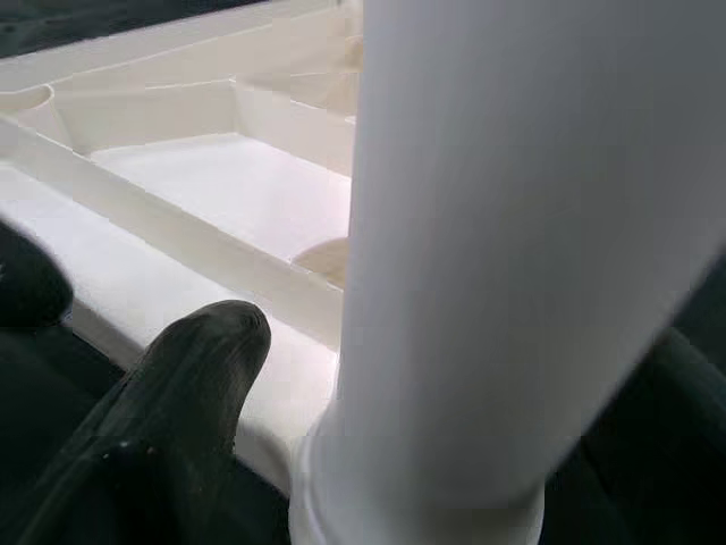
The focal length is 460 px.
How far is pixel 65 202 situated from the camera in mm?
173

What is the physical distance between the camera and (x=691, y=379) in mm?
62

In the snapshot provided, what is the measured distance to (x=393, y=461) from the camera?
6.6 cm

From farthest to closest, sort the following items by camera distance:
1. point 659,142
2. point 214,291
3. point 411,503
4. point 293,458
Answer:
1. point 214,291
2. point 293,458
3. point 411,503
4. point 659,142

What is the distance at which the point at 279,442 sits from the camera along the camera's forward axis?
0.337 feet

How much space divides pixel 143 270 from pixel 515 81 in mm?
133

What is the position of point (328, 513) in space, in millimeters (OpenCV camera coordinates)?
(-6, 43, 79)

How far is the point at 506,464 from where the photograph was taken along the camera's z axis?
0.06 metres

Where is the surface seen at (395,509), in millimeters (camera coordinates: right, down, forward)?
(5, 38, 71)

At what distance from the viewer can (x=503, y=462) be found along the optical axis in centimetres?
6.3

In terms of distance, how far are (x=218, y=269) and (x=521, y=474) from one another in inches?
4.19

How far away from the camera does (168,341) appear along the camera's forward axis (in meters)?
0.07

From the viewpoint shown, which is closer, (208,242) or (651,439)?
(651,439)

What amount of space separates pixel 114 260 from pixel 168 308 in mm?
32

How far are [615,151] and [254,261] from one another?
10.5 cm

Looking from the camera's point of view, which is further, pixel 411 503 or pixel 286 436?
pixel 286 436

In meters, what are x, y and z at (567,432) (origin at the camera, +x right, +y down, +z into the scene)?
(0.029, 0.024, 0.065)

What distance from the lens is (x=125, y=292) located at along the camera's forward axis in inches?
5.47

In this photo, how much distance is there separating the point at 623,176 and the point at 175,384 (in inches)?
2.45

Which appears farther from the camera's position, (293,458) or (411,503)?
(293,458)

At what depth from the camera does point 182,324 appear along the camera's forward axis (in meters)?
0.08

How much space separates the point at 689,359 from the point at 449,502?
0.04m

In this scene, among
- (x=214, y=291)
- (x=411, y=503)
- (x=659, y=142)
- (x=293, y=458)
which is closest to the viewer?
(x=659, y=142)
